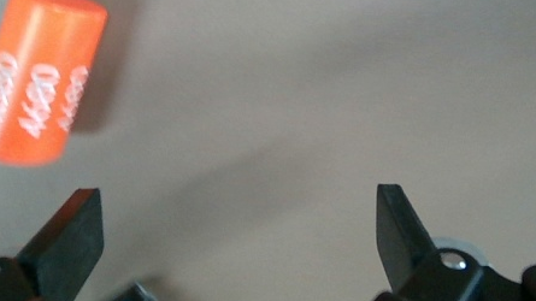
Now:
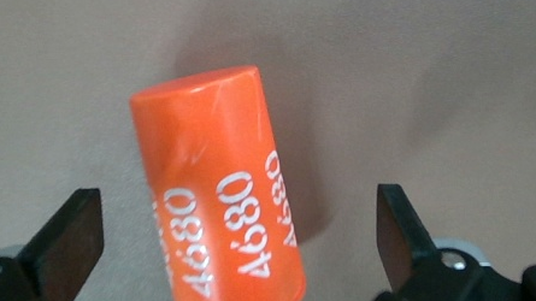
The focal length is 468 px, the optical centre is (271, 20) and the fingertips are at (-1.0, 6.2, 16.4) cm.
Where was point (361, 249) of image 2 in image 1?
[117, 164]
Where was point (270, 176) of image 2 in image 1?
[73, 83]
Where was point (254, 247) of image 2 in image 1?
[38, 117]
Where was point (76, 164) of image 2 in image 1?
out of view
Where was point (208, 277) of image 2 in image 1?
out of view
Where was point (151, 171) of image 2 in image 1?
[0, 35]
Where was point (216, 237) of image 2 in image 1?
[16, 98]
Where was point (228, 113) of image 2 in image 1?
[69, 31]
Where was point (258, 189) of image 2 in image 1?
[59, 86]
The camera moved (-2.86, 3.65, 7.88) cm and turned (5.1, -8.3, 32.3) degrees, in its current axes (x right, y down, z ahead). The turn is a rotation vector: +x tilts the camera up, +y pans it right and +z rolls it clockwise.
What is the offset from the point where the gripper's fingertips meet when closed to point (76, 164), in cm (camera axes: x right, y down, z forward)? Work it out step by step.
In image 1: out of view, so can't triangulate
Depth ≈ 18.9 cm
Right of the camera = (x − centre x) × depth ÷ focal length = (76 − 271) × 18.9 ÷ 468 = -7.9 cm
Down from the camera = (y − centre y) × depth ÷ focal length = (164 − 20) × 18.9 ÷ 468 = 5.8 cm
Offset = (right, down, depth) − fingertips = (-7.9, 5.8, 18.9) − (-1.0, 6.2, 16.4) = (-6.9, -0.4, 2.5) cm
Is that point where the fingertips would close? no
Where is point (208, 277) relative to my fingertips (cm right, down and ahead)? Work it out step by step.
In image 1: out of view, so can't triangulate
Depth ≈ 14.5 cm
Right of the camera = (x − centre x) × depth ÷ focal length = (208 − 271) × 14.5 ÷ 468 = -2.0 cm
Down from the camera = (y − centre y) × depth ÷ focal length = (277 − 20) × 14.5 ÷ 468 = 8.0 cm
Offset = (right, down, depth) − fingertips = (-2.0, 8.0, 14.5) − (-1.0, 6.2, 16.4) = (-1.0, 1.8, -1.9) cm
Is that point where the fingertips would close? maybe
